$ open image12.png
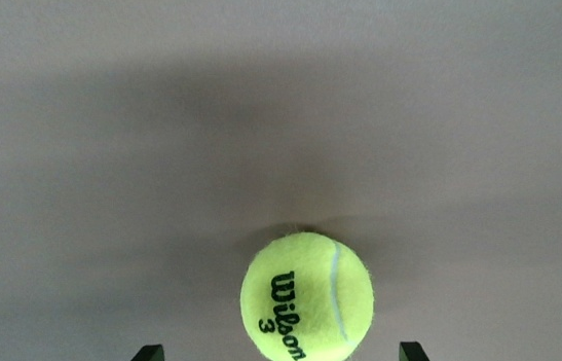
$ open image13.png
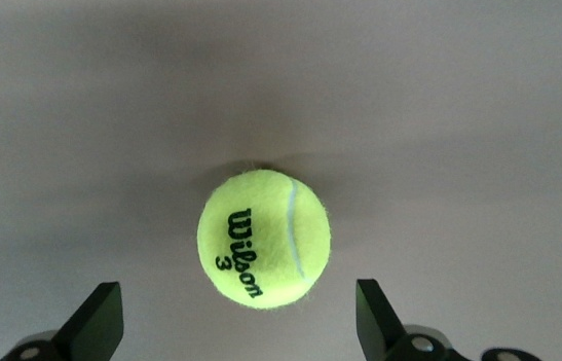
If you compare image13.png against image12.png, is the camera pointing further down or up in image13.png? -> Down
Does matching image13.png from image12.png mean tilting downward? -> Yes
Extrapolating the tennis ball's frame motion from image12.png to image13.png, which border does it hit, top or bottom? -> Top
